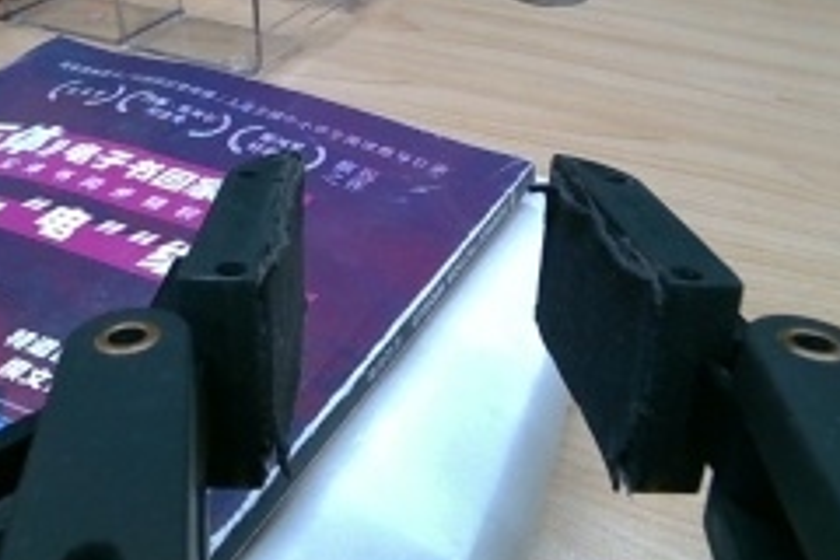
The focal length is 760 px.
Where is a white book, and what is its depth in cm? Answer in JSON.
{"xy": [446, 470], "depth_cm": 13.5}
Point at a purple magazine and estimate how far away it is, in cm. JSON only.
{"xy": [57, 229], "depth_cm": 17.9}
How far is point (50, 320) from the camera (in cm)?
15.4
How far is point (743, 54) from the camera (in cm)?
38.0
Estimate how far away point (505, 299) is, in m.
0.171
